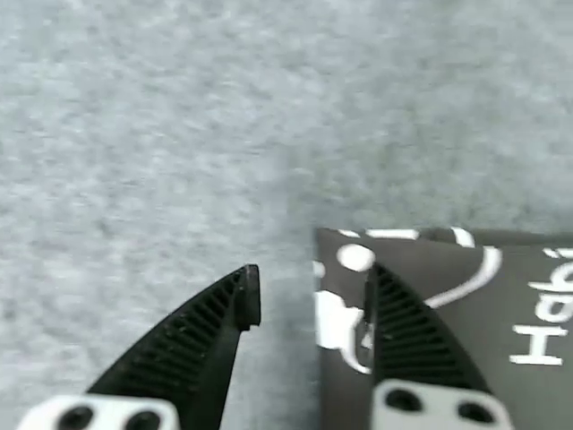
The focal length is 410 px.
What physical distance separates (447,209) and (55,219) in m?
0.17

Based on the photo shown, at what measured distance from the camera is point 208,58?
16.9cm

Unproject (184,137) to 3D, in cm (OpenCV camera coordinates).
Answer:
(-3.8, -3.0, 17.0)

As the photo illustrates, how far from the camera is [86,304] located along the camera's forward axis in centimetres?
16.9

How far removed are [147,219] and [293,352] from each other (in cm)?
8.6

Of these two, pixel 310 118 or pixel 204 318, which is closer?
pixel 204 318

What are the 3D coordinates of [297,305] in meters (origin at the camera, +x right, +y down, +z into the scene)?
(0.009, 0.042, 0.180)

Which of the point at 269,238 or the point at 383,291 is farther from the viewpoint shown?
the point at 269,238

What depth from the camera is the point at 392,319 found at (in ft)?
0.33

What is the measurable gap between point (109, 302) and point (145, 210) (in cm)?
4.1

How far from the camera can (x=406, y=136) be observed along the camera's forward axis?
18.1cm

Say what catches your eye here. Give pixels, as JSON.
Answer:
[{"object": "black shirt", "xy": [501, 296]}]

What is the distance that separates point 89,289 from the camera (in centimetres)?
16.8

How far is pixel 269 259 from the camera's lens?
179 mm

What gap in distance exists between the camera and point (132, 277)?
0.562 ft

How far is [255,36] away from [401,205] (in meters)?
0.10

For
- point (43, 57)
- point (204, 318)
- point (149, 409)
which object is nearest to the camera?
point (149, 409)

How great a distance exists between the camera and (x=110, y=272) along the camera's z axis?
0.17 metres
